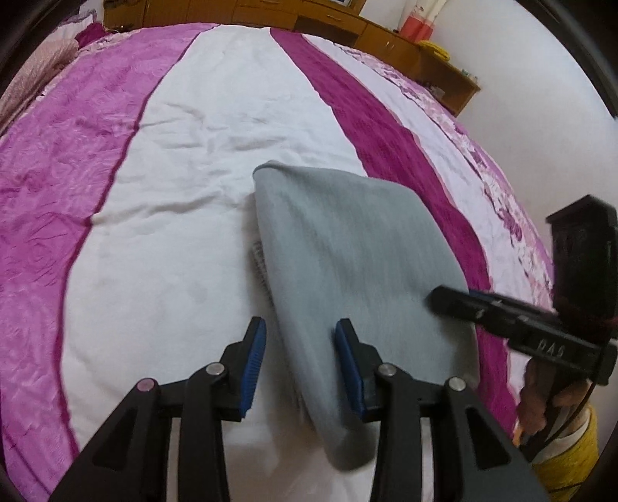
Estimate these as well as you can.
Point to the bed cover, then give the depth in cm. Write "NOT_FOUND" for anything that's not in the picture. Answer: (154, 231), 15.4 centimeters
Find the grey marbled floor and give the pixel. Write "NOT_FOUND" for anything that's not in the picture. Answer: NOT_FOUND
